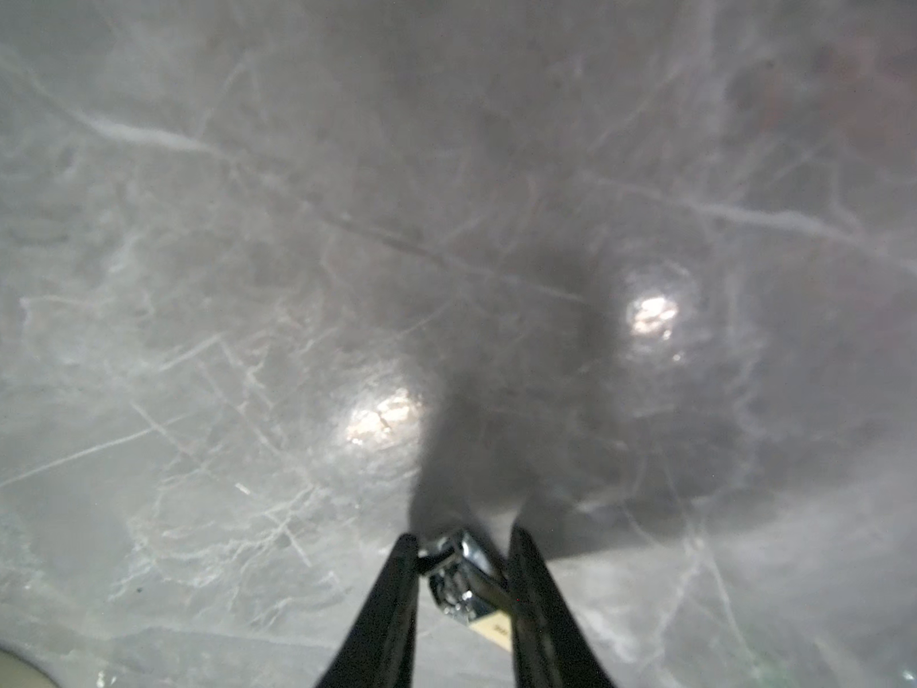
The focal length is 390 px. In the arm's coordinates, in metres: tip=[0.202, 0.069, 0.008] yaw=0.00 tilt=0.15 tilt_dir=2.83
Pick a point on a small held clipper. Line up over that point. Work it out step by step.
Small held clipper: pixel (459, 578)
Spot straight below the gripper: (446, 556)
Error right in the image ≈ 0.004 m
Error up in the image ≈ -0.004 m
Image right, in the arm's axes = (cos(yaw), sin(yaw)) = (cos(0.00), sin(0.00)) = (1.000, 0.000)
Image up, in the arm's axes = (-sin(yaw), cos(yaw)) = (0.000, 1.000)
Move = error right × image right + error up × image up = 0.004 × (1.000, 0.000) + (-0.004) × (0.000, 1.000) = (0.004, -0.004) m
New position = tip + move = (0.202, 0.069) + (0.004, -0.004) = (0.206, 0.065) m
Length of the move = √(0.004² + (-0.004)²) = 0.006 m
Already lined up (within 0.02 m)? 0.006 < 0.02, so yes
